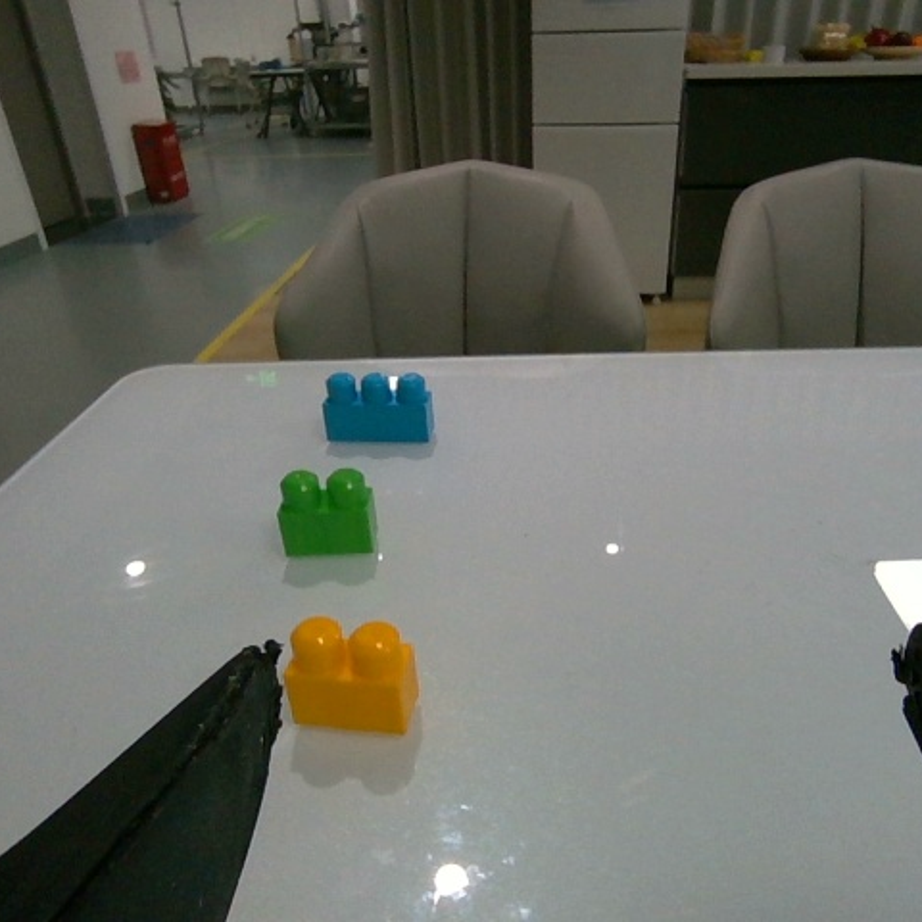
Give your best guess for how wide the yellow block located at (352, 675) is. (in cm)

6.8

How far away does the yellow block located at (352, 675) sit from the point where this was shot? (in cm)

39.4

